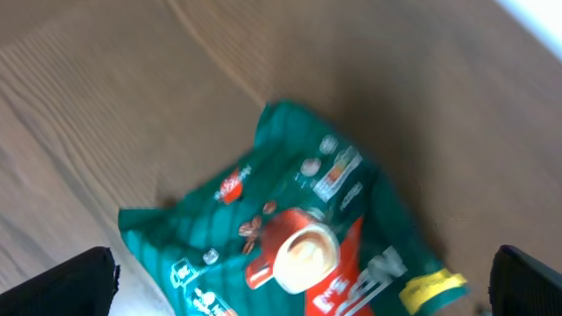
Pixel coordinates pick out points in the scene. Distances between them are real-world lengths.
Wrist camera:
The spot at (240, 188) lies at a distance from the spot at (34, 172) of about 0.206 metres.
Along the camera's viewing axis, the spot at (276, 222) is 0.245 metres out.
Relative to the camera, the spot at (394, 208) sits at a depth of 0.278 metres.
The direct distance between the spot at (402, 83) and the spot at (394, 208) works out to 0.172 metres.
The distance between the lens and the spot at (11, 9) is 0.335 metres.
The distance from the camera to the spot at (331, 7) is 0.392 metres.
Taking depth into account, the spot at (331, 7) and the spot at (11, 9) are 0.352 metres apart.
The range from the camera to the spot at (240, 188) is 0.260 metres.
